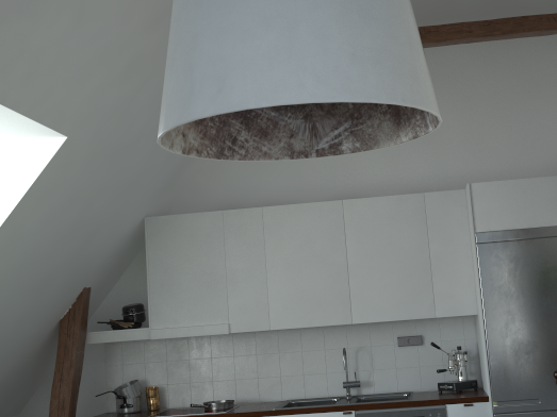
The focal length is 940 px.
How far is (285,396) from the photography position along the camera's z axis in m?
7.31

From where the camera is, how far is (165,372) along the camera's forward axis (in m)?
7.48

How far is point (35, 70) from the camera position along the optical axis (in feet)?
14.6

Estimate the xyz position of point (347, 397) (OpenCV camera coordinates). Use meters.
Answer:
(0.52, 1.41, 7.12)

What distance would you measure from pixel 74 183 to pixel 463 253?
2814 millimetres

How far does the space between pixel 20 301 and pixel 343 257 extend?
7.41ft

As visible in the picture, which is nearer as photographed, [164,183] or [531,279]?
[531,279]

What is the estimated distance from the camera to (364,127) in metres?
2.60

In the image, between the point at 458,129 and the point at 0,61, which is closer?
the point at 0,61

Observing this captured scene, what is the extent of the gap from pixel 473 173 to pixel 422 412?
6.34ft

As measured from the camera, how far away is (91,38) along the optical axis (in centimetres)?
470

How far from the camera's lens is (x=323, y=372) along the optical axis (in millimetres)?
7287

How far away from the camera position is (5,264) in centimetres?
557

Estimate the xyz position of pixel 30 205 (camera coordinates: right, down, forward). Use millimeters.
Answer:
(-1383, -18, 5344)

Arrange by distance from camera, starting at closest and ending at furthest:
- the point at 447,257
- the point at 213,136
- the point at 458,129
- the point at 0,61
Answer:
the point at 213,136, the point at 0,61, the point at 447,257, the point at 458,129

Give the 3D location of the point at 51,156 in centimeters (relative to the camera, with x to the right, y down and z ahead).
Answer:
(-123, -28, 519)

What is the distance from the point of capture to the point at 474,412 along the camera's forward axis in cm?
636

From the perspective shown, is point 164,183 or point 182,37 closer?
point 182,37

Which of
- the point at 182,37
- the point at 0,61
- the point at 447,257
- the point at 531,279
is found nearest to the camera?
the point at 182,37

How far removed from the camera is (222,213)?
707 centimetres

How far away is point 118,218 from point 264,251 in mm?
1088

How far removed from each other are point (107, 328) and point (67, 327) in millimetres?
627

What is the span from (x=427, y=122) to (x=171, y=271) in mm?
4886
